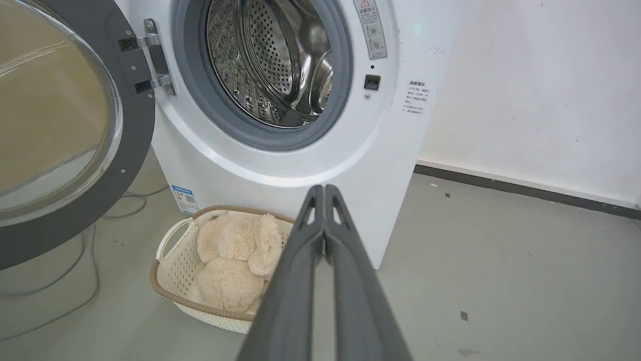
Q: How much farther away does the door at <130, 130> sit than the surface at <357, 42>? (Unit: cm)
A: Approx. 10.4 centimeters.
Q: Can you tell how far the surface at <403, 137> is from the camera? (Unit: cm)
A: Approx. 40.2 centimeters.
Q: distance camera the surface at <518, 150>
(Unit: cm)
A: Approx. 84.7 centimeters.
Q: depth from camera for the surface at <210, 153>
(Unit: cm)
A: Approx. 57.9 centimeters.
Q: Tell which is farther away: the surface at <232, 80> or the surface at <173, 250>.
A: The surface at <232, 80>.
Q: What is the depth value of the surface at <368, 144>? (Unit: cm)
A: Approx. 43.8 centimeters.
